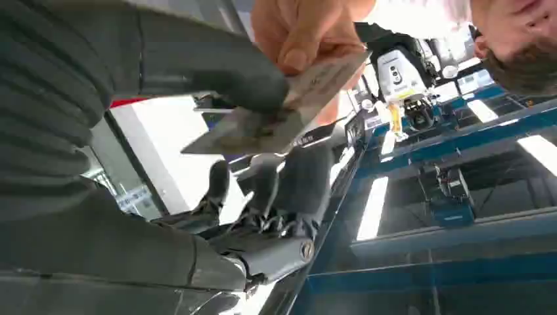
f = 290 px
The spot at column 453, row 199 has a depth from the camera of 1.7 m.
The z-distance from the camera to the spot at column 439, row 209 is 1.7 m.
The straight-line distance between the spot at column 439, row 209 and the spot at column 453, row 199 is 0.1 m.
